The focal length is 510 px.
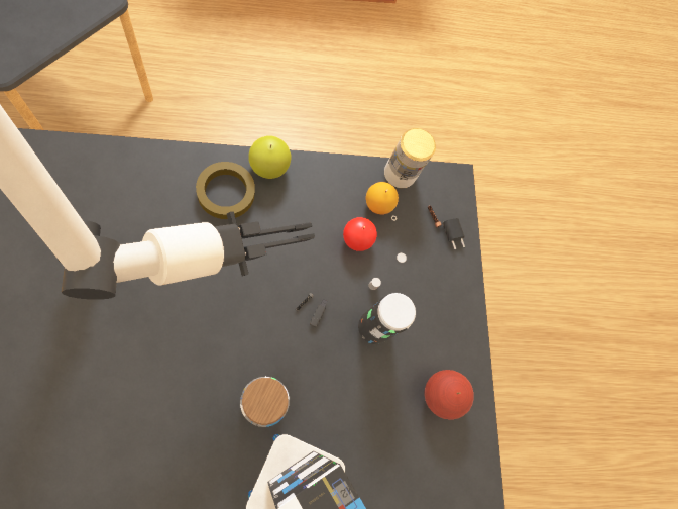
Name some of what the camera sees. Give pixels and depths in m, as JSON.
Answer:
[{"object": "jar", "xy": [386, 318], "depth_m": 0.772}, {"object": "plug", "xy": [454, 231], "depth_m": 0.985}, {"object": "can", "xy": [410, 158], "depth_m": 0.905}]

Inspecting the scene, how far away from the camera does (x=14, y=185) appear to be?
0.45 metres

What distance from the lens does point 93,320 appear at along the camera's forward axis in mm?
842

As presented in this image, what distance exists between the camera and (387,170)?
993 millimetres

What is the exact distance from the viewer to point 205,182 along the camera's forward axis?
3.034ft

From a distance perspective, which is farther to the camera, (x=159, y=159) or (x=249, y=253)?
(x=159, y=159)

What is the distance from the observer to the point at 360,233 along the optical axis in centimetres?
91.2

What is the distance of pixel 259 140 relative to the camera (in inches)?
36.36

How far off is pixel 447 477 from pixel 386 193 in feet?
1.66

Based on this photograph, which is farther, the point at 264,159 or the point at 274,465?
the point at 264,159

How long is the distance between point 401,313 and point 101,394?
1.628 ft

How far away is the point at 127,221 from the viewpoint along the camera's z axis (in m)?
0.90

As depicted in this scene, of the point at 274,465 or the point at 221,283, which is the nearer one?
the point at 274,465

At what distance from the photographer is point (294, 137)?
1880 mm

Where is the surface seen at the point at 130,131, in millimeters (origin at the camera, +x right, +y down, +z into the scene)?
(-734, -432, 1777)

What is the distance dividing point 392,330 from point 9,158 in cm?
54.6

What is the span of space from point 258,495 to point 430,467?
327 mm

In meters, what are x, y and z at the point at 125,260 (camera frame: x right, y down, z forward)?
(-0.240, 0.006, 0.567)
